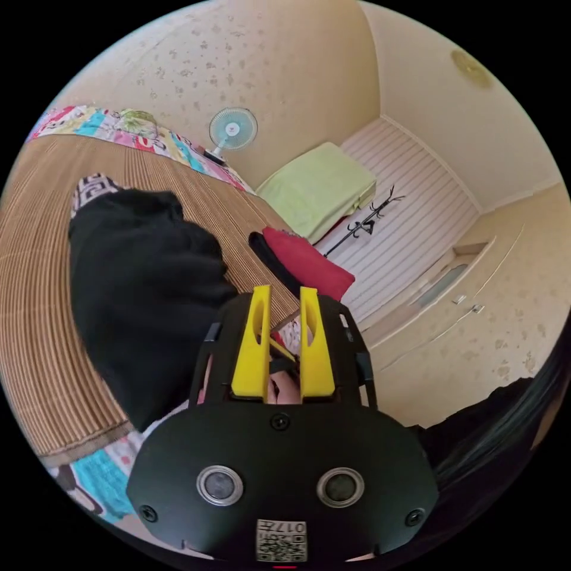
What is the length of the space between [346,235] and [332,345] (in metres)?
2.52

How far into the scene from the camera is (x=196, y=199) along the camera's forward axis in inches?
20.17

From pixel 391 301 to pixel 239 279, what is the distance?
102.92 inches

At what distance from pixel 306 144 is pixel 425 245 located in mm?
2332

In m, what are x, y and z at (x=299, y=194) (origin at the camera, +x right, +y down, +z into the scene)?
(0.168, -1.304, 2.076)

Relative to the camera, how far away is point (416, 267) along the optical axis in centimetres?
214.8

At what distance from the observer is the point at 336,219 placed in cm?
215.0

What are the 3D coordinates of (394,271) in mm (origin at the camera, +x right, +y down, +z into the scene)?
(1663, -295, 2286)

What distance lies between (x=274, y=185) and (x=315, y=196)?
0.62 meters

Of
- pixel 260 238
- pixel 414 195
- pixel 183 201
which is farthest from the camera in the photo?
pixel 414 195

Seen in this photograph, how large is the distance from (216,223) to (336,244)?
2.15 metres

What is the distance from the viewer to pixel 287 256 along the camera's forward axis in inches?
24.43

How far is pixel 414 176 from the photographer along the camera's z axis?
1.85 metres

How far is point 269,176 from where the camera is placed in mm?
2095

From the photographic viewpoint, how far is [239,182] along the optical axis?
1163 mm

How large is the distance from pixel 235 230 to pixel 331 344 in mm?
608

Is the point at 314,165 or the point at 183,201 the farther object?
the point at 314,165

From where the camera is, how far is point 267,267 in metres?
0.59

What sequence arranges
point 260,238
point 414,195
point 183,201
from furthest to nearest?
1. point 414,195
2. point 260,238
3. point 183,201

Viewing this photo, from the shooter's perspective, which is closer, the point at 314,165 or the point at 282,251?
the point at 282,251

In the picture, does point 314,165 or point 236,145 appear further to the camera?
point 314,165

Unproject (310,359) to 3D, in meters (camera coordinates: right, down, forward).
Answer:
(0.011, 0.032, 0.073)

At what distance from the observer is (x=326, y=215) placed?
2.03 m
